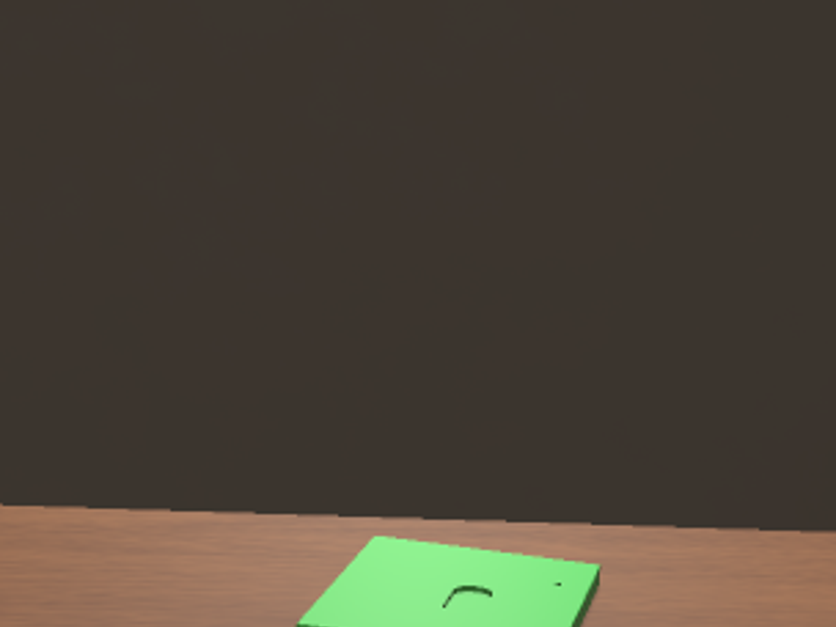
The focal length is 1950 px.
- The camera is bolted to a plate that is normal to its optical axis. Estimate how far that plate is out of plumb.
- 11 degrees
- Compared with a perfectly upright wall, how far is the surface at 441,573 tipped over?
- 90 degrees
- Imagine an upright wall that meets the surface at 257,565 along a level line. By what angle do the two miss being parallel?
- 90 degrees
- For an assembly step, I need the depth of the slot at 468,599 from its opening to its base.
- 0.3 centimeters
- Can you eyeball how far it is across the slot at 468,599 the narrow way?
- 2.1 centimeters
